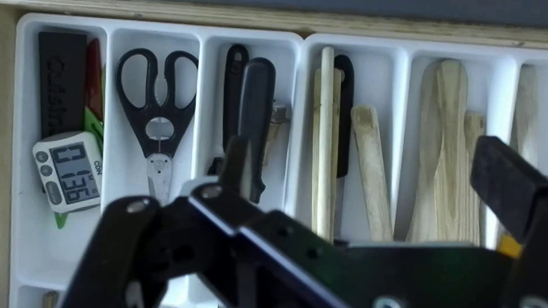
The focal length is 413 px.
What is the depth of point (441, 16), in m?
0.321
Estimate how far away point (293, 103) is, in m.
0.384
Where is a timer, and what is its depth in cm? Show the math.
Location: (69, 171)
Edge pixels: (61, 133), (81, 208)
Apparent span = sqrt((81 - 61)^2 + (208 - 133)^2) = 78 px
Actual span: about 8.4 cm
Depth = focal length * actual span / apparent span = 413 * 8.4 / 78 = 44.5 cm
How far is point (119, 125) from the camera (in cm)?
40.9
